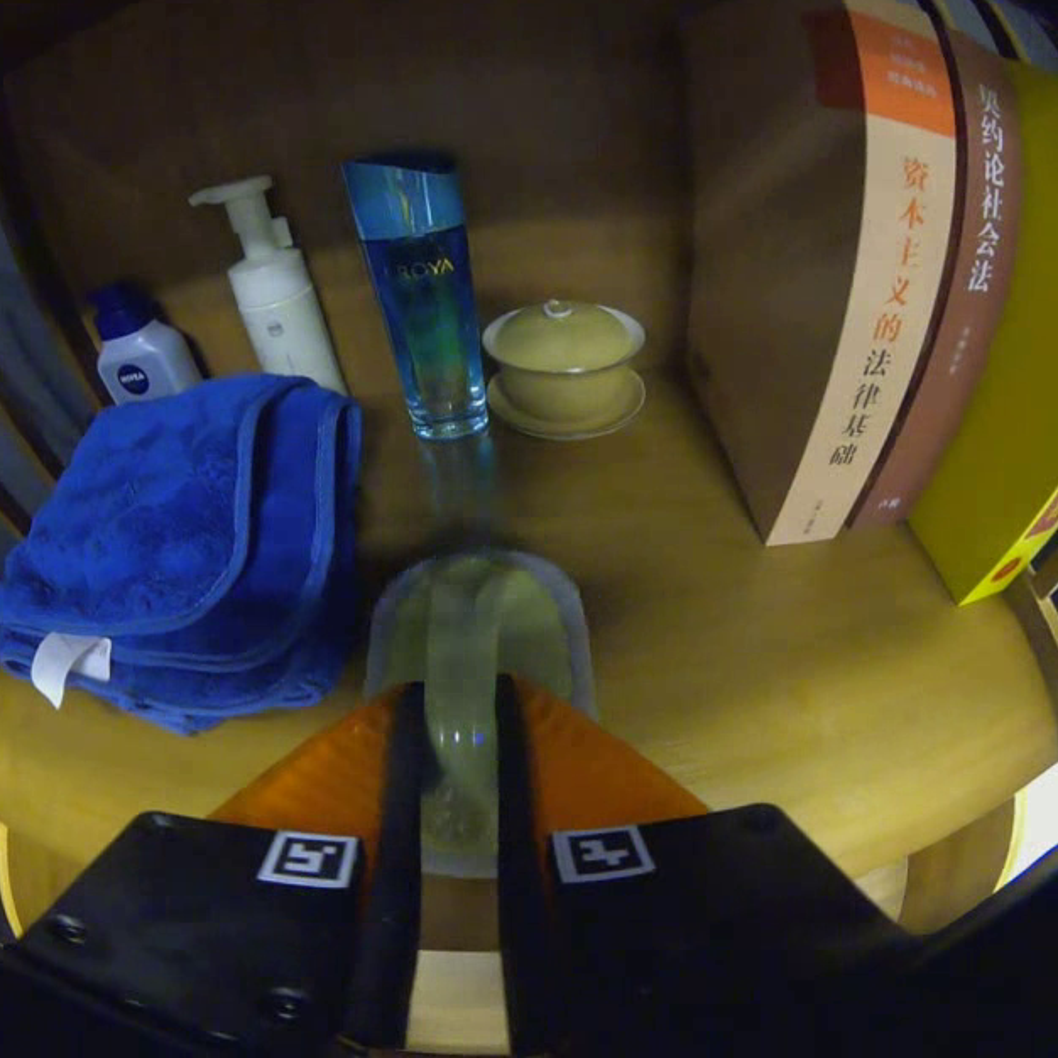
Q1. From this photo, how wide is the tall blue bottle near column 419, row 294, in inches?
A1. around 1.8 inches

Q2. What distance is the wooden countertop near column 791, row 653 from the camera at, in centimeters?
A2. around 18.5 centimeters

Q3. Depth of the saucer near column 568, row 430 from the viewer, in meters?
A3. around 0.286 meters

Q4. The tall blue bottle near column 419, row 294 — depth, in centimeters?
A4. around 25.2 centimeters

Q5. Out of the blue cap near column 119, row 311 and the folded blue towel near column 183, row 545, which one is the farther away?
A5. the blue cap

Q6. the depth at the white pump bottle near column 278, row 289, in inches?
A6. around 11.1 inches

